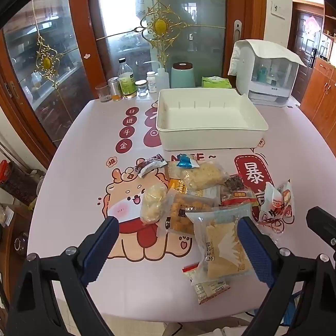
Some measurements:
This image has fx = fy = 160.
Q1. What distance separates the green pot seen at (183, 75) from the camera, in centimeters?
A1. 58.2 cm

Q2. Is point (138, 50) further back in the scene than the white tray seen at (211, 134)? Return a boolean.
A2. true

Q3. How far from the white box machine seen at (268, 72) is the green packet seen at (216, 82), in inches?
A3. 9.2 in

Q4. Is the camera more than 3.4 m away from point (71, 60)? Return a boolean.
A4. false

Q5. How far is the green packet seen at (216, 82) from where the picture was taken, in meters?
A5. 0.592 m

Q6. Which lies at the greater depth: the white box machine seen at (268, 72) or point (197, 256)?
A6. the white box machine seen at (268, 72)

